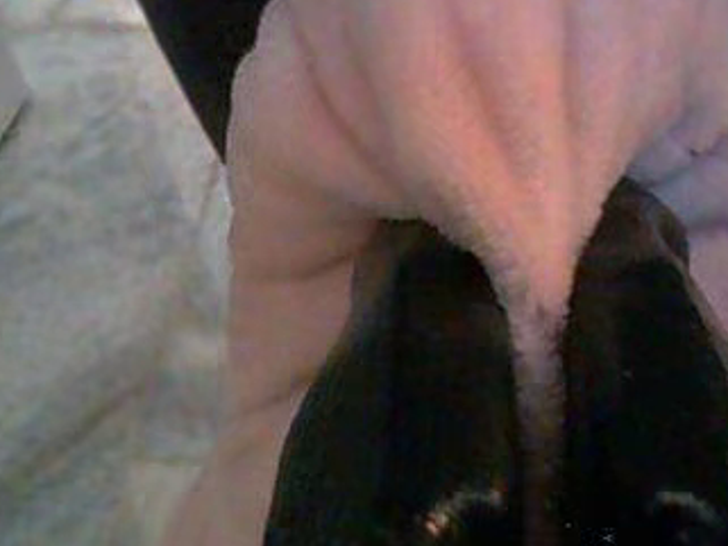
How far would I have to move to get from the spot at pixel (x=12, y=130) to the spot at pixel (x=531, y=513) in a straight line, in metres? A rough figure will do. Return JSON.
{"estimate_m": 0.67}

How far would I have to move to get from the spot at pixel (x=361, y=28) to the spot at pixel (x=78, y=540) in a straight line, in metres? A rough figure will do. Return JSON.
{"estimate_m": 0.47}

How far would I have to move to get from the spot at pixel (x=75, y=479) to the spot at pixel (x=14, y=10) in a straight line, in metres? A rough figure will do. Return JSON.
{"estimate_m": 0.41}

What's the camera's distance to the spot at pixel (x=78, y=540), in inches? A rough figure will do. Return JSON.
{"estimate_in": 20}

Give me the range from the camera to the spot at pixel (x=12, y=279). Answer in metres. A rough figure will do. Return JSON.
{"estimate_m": 0.60}

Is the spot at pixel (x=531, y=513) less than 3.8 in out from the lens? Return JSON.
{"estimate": true}

